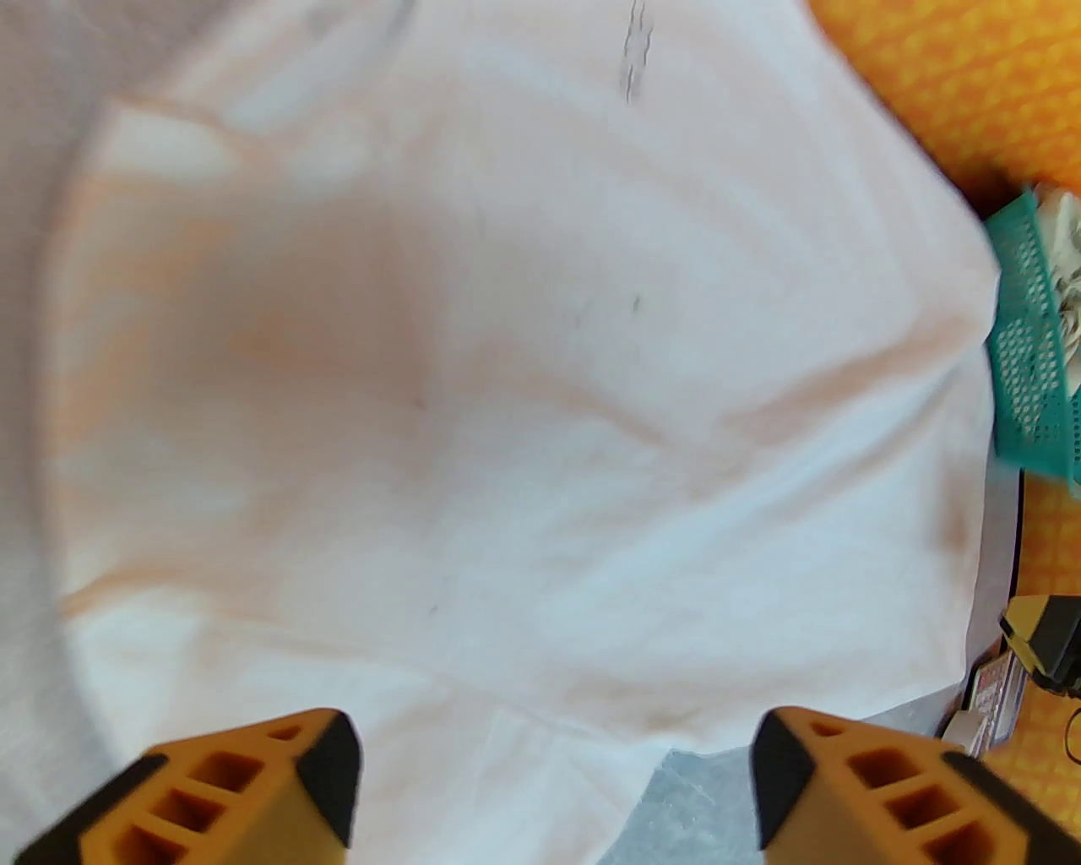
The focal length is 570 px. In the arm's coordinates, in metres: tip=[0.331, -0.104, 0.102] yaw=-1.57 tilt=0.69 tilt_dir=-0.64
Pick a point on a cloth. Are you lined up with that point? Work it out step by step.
Cloth: pixel (530, 404)
Where the gripper would land if it went straight down: (387, 608)
Error right in the image ≈ 0.050 m
Error up in the image ≈ 0.068 m
Image right, in the arm's axes = (cos(yaw), sin(yaw)) = (cos(-1.57), sin(-1.57)) = (0.001, -1.000)
Image up, in the arm's axes = (-sin(yaw), cos(yaw)) = (1.000, 0.001)
Move = error right · image right + error up · image up = 0.050 · (0.001, -1.000) + 0.068 · (1.000, 0.001) = (0.068, -0.050) m
Goal = tip + move = (0.331, -0.104) + (0.068, -0.050) = (0.399, -0.154) m
Length of the move = √(0.068² + (-0.050)²) = 0.084 m
Lined up (within 0.02 m)? 0.084 ≥ 0.02, so no
